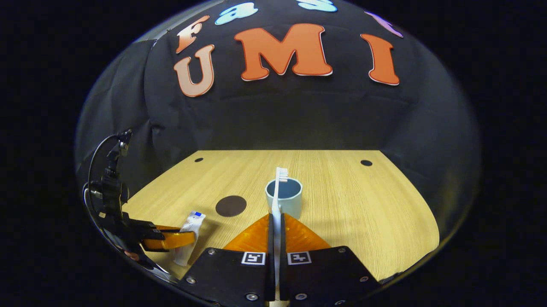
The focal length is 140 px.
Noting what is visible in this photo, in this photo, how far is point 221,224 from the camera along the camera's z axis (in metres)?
0.28

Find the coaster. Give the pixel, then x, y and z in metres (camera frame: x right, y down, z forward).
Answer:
(230,206), at (-0.121, 0.155, 0.349)

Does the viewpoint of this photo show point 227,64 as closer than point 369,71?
No

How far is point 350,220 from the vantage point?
248mm

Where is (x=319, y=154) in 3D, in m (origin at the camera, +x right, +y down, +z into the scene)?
(0.201, -0.012, 0.593)

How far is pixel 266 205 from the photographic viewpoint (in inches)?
13.41

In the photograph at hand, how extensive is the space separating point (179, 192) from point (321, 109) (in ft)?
2.28

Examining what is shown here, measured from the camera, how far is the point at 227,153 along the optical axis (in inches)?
29.27

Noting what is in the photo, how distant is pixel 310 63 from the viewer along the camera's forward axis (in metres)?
0.40

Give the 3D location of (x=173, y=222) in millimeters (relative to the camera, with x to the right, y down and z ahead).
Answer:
(-297, 219, 276)

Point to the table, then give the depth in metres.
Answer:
(363, 204), 0.282 metres

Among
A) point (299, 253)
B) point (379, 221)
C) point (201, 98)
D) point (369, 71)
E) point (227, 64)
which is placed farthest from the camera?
point (201, 98)

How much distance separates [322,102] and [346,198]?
428 millimetres

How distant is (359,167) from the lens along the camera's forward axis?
1.474 ft

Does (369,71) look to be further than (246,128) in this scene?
No

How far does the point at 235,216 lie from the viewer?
31.1cm

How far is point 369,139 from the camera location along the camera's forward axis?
546mm

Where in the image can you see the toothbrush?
[276,204]

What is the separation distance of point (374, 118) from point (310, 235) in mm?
631

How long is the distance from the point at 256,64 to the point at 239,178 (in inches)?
21.13

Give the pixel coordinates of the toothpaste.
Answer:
(183, 255)
